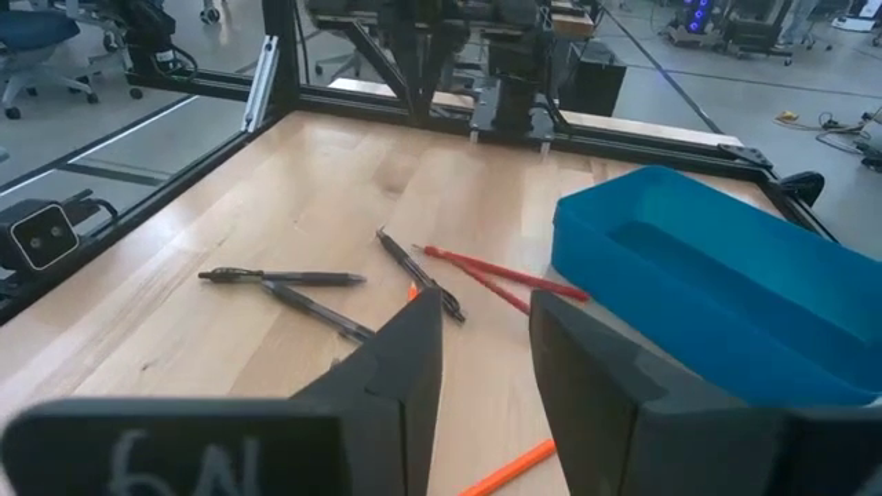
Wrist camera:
would 6.3 in of forward travel leave the gripper short of the blue tray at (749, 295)
True or false?
True
Lateral shift needed to align the end effector with the blue tray? Tell me briefly.
11.5 in right, roughly.
